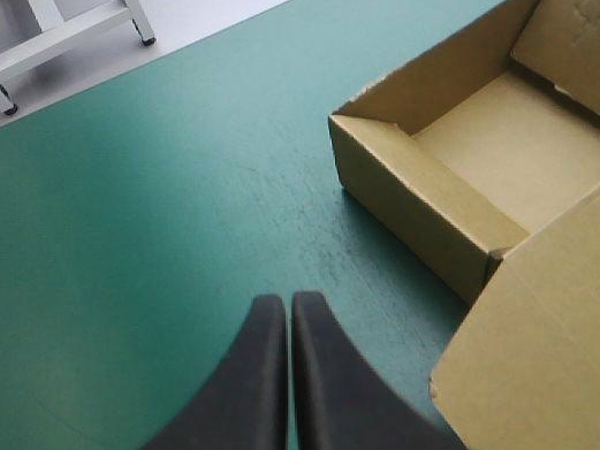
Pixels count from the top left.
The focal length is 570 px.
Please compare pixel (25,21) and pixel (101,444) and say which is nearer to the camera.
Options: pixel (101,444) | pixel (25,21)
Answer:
pixel (101,444)
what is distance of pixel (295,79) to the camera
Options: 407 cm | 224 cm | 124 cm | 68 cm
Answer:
68 cm
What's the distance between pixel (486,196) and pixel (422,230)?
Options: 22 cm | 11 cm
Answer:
11 cm
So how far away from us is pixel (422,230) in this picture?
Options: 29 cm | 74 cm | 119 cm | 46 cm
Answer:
46 cm
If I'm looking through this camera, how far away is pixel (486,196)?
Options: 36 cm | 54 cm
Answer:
54 cm
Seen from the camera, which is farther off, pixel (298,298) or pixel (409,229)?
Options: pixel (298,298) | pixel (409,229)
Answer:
pixel (409,229)
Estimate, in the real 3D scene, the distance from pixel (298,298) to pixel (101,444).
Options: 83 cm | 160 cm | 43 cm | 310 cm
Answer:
43 cm
